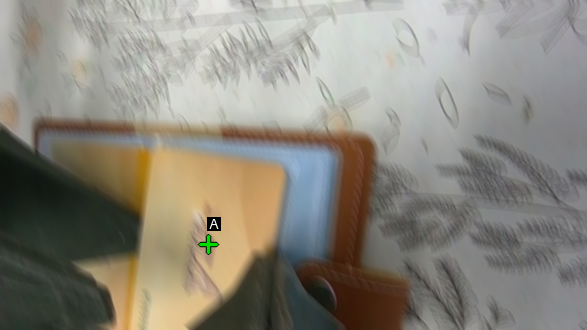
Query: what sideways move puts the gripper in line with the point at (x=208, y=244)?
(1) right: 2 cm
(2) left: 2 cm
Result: (2) left: 2 cm
